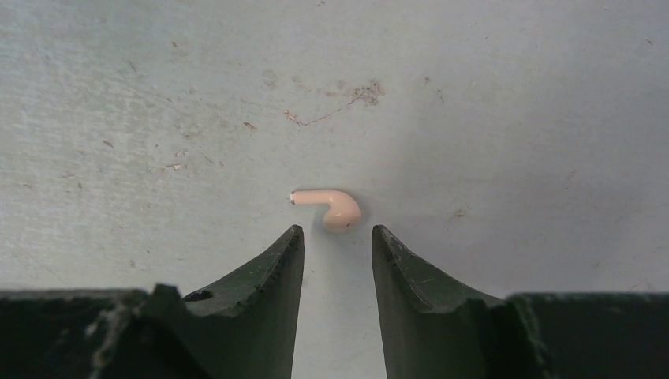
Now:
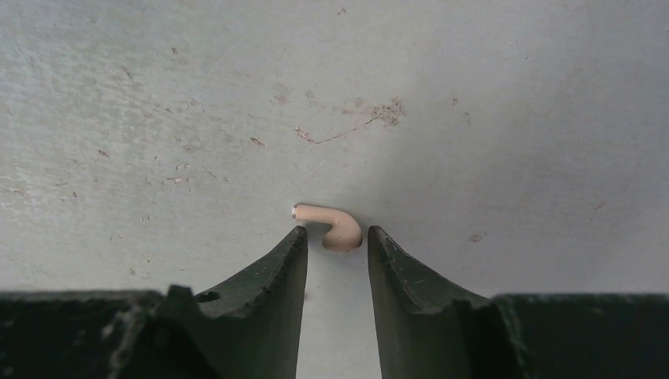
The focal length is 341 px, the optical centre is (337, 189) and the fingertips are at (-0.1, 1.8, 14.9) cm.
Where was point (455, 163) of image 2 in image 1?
[433, 139]
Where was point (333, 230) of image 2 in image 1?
[327, 210]
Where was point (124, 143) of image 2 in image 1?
[127, 133]
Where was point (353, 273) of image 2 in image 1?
[350, 255]
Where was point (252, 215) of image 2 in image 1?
[246, 198]
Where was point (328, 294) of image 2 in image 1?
[325, 278]
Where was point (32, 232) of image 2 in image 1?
[38, 226]
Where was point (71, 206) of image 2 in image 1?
[76, 198]
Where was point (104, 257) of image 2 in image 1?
[105, 249]
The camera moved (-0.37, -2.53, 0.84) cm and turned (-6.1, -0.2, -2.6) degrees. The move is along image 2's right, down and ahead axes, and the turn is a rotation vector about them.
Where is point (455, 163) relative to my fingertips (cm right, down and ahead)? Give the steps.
Match in image 1: (433, 139)
Lens distortion: small
Corrected for the turn = (433, 139) rotated by (6.1, 0.2, 2.6) degrees = (439, 106)
Shift in y = 106 − 163 = -57 px
Pixels from centre = 106 − 189 = -83 px
Depth = (focal length × move down − pixels from centre × move ahead) ÷ shift = (341 × (-2.53) − (-83) × 0.84) ÷ (-57) = (-862.73 − (-69.72)) ÷ (-57) = -793.01 ÷ (-57) = 13.9 cm
Right of the camera = (x − centre x) × depth ÷ focal length = (455 − 337) × 13.9 ÷ 341 = 4.8 cm
Down from the camera = (y − centre y) × depth ÷ focal length = (163 − 189) × 13.9 ÷ 341 = -1.1 cm
Offset = (right, down, depth) − fingertips = (4.8, -1.1, 13.9) − (-0.1, 1.8, 14.9) = (4.9, -2.9, -1.0) cm
Between the fingers? no
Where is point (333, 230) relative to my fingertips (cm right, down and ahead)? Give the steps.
Match in image 1: (327, 210)
Lens distortion: small
Corrected for the turn = (327, 210) rotated by (6.1, 0.2, 2.6) degrees = (328, 173)
Shift in y = 173 − 230 = -57 px
Pixels from centre = 173 − 189 = -16 px
Depth = (focal length × move down − pixels from centre × move ahead) ÷ shift = (341 × (-2.53) − (-16) × 0.84) ÷ (-57) = (-862.73 − (-13.44)) ÷ (-57) = -849.29 ÷ (-57) = 14.9 cm
Right of the camera = (x − centre x) × depth ÷ focal length = (333 − 337) × 14.9 ÷ 341 = -0.2 cm
Down from the camera = (y − centre y) × depth ÷ focal length = (230 − 189) × 14.9 ÷ 341 = 1.8 cm
Offset = (right, down, depth) − fingertips = (-0.2, 1.8, 14.9) − (-0.1, 1.8, 14.9) = (-0.1, 0.0, 0.0) cm
Between the fingers? yes
